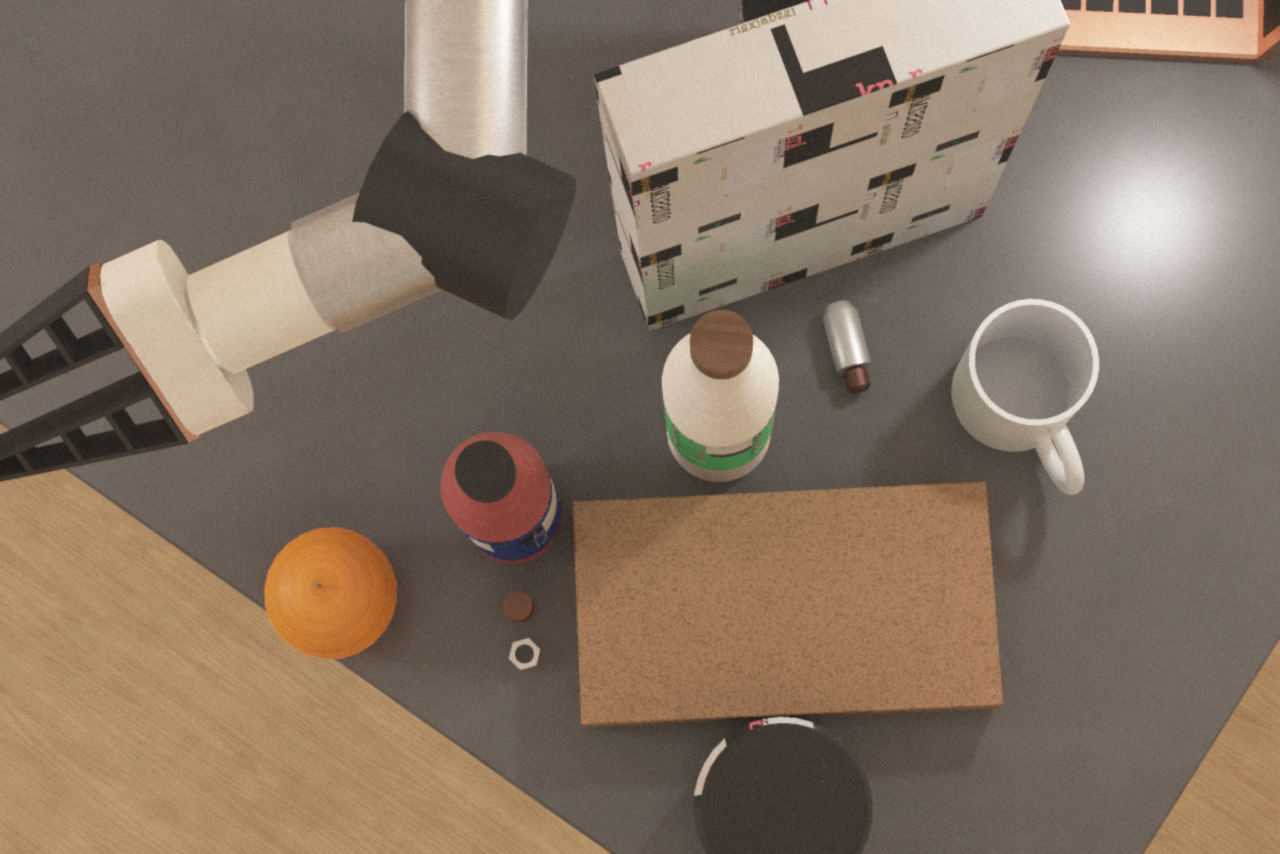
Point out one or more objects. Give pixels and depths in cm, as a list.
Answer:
- box (785, 605): 113.9 cm
- bottle (502, 497): 103.9 cm

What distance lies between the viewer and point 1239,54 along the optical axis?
1.212 m

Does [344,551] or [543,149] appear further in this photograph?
[543,149]

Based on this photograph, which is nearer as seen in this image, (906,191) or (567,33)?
(906,191)

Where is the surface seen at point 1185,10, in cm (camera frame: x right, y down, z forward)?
(32.2, -24.6, 121.7)

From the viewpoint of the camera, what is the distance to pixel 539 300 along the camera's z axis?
47.66 inches

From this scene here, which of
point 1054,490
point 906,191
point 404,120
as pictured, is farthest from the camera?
point 1054,490

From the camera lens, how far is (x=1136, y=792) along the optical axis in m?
1.147

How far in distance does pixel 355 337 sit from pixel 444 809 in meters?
0.789

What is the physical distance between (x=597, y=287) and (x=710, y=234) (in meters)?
0.175

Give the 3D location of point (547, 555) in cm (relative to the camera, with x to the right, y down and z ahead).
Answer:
(-5.3, 7.4, 118.3)

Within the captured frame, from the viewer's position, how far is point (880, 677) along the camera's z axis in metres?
1.130

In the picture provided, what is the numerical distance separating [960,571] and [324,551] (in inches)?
13.77

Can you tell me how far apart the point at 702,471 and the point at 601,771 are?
178mm

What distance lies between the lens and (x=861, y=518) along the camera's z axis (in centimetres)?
114.6

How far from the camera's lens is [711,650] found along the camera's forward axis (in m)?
1.136

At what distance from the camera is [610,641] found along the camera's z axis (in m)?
1.138

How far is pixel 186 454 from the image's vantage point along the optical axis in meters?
1.200
